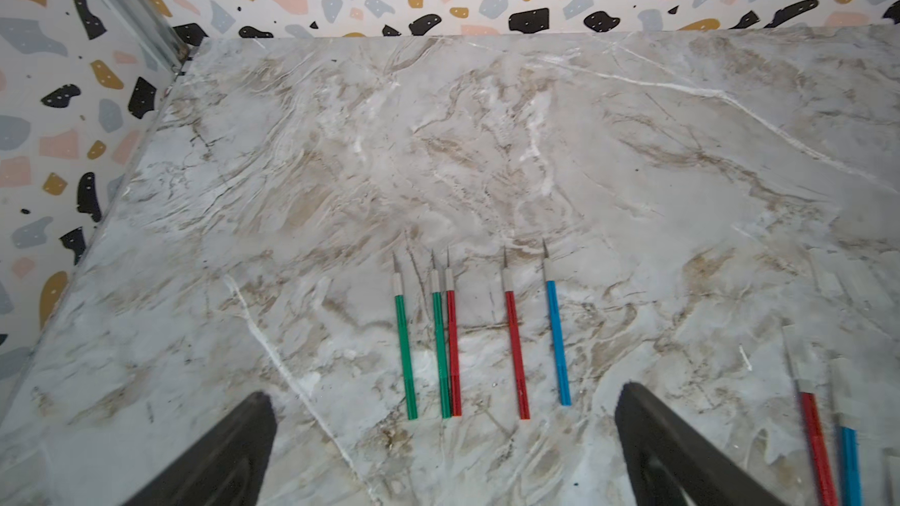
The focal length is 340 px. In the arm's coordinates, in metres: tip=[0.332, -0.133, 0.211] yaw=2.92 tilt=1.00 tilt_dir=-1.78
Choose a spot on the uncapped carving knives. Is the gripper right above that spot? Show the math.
Uncapped carving knives: at (452, 344)
Where the gripper would land: (446, 421)
Error right in the image ≈ 0.006 m
Error up in the image ≈ 0.053 m
Image right, in the arm's axes = (cos(yaw), sin(yaw)) = (cos(2.92), sin(2.92)) = (-0.976, 0.220)
Image up, in the arm's axes = (-sin(yaw), cos(yaw)) = (-0.220, -0.976)
Move = error right × image right + error up × image up = 0.006 × (-0.976, 0.220) + 0.053 × (-0.220, -0.976) = (-0.018, -0.050) m
New position = tip + move = (0.332, -0.133) + (-0.018, -0.050) = (0.314, -0.183) m
Distance to move = √((-0.018)² + (-0.050)²) = 0.053 m
Lined up (within 0.02 m)? 0.053 ≥ 0.02, so no
